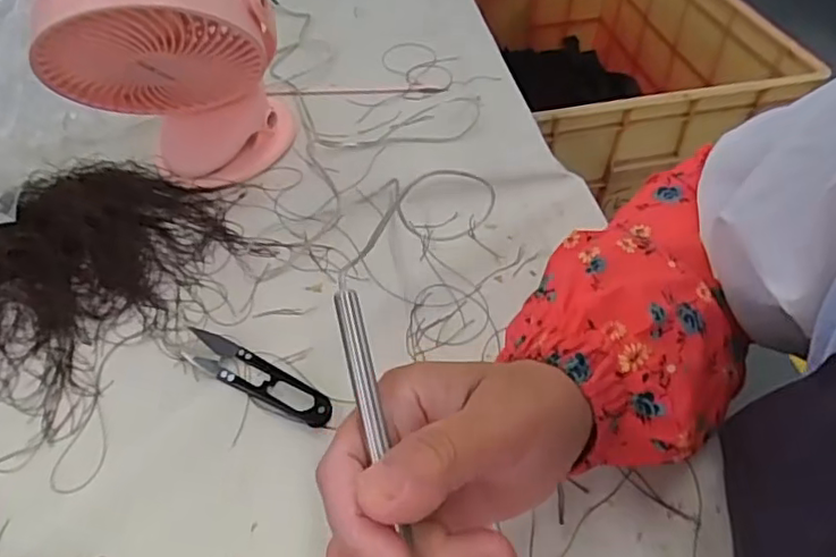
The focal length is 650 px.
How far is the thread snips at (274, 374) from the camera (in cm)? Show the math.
Opposite edges: (192, 331), (332, 407)
Physical size ≈ 9.2 cm
Size in pixels = √((332 - 192)² + (407 - 331)²) = 159 px
Depth = focal length × physical size / size in pixels = 650 × 9.2 / 159 = 37.6 cm
